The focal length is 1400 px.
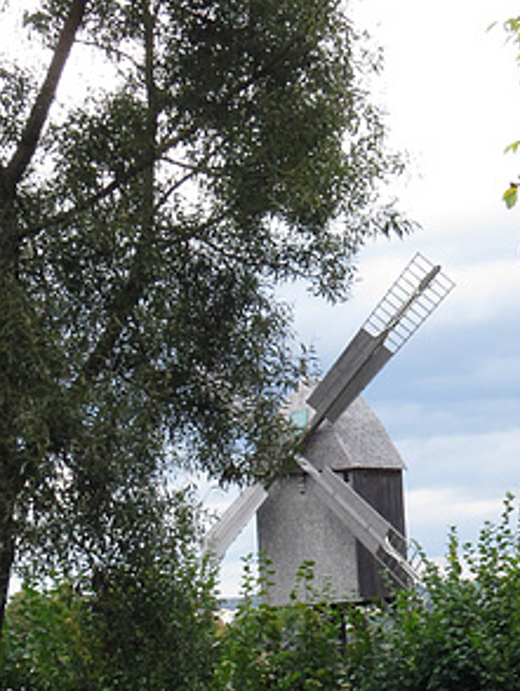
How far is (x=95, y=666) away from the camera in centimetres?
1198

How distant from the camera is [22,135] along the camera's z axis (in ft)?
38.3

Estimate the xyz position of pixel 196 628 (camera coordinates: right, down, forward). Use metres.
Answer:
(-0.52, 2.32, 11.44)

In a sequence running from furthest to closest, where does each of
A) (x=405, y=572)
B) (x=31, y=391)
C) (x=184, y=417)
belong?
(x=405, y=572) > (x=184, y=417) > (x=31, y=391)

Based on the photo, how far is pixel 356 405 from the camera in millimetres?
22675

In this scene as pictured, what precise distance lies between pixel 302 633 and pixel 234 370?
2.38 m

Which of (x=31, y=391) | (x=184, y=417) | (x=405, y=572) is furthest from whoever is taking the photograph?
(x=405, y=572)

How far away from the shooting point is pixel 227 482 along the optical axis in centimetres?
1193

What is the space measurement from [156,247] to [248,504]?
1187 centimetres

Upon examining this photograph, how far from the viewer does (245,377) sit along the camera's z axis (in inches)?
462

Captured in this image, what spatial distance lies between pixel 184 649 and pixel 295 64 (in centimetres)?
481

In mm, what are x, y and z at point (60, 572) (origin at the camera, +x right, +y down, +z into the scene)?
(-1500, 1711, 10613)

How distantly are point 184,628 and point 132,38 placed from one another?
5046 mm

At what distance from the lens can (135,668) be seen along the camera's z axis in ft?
36.8

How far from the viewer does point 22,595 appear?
42.0 ft

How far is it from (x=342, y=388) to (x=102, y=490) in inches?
452

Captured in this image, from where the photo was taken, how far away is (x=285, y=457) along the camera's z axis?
39.8 feet

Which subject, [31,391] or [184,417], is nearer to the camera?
[31,391]

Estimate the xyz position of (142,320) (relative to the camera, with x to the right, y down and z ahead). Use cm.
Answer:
(-90, -19, 1092)

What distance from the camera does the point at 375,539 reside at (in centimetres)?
2010

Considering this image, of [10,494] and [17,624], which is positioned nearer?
[10,494]

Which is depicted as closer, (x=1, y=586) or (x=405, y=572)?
(x=1, y=586)

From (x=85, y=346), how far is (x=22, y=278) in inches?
32.6
